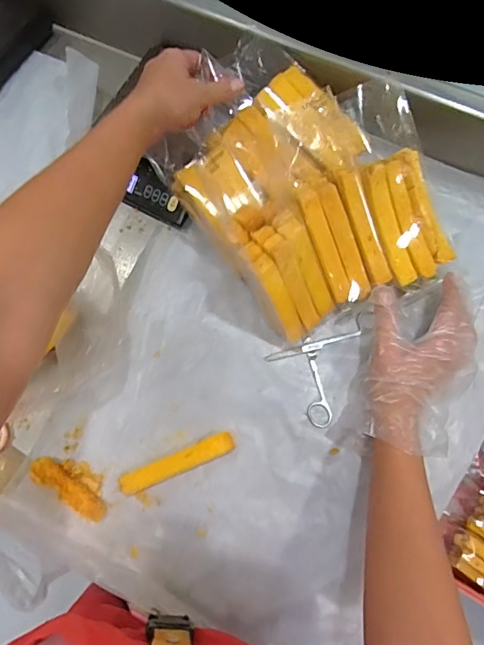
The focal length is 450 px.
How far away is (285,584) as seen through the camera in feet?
1.46

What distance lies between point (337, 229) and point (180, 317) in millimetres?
202

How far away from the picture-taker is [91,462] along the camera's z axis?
0.49 m

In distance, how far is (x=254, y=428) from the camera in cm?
49.3

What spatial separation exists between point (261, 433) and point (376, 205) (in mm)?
267

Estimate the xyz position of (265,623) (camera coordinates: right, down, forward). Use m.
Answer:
(0.023, 0.284, 0.429)

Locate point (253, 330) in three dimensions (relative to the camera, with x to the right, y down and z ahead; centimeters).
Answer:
(1.4, 1.0, 51.9)

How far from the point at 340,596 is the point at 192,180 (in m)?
0.43

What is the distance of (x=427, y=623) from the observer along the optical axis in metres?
0.33

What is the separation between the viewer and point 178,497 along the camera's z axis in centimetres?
47.8

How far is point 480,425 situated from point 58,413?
0.47 meters

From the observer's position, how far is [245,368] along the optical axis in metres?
0.51

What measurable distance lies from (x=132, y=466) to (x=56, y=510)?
0.290ft

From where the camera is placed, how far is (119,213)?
0.58 metres

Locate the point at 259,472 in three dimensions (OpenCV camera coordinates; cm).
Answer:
(1.8, 16.0, 48.2)

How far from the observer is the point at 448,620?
0.33m

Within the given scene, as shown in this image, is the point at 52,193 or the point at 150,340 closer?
the point at 52,193

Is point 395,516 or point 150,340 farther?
point 150,340

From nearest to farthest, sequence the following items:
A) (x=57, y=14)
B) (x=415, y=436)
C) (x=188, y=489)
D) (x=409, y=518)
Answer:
(x=409, y=518) < (x=415, y=436) < (x=188, y=489) < (x=57, y=14)

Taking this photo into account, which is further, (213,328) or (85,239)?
(213,328)

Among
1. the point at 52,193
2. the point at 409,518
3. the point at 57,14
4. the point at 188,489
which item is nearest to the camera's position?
the point at 52,193

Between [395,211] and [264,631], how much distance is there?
16.78 inches

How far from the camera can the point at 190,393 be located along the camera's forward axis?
50.7 cm
